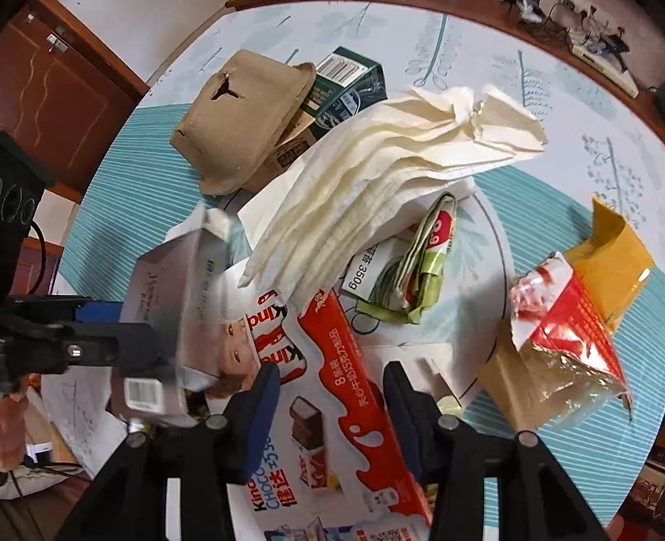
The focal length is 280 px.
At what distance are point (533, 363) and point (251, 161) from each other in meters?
0.161

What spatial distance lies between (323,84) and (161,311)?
5.93 inches

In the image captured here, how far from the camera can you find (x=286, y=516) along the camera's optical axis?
0.303 feet

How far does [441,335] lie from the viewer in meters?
0.142

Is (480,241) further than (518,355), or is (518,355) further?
(480,241)

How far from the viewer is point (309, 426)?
0.329ft

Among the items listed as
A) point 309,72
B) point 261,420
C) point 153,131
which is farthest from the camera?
point 153,131

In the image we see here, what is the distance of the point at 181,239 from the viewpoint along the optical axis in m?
0.149

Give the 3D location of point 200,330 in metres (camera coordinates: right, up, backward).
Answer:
(-0.062, -0.027, -0.120)

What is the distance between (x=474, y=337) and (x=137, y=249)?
258 mm

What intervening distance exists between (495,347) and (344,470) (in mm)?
104

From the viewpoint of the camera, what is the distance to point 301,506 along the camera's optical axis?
92 millimetres

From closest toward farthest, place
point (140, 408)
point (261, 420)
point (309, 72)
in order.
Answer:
point (261, 420)
point (140, 408)
point (309, 72)

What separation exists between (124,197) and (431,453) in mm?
305

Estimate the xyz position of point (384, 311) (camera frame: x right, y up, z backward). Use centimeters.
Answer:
(2.7, -2.1, -14.5)

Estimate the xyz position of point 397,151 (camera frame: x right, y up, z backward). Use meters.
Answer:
(0.022, 0.041, -0.090)

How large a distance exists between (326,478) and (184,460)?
65 mm

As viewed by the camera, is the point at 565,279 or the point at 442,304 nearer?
the point at 565,279

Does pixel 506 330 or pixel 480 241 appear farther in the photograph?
pixel 480 241

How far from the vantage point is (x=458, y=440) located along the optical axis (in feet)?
0.203

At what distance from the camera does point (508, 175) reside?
0.153 meters

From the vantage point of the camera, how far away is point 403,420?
79mm

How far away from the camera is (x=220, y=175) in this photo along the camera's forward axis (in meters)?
0.147
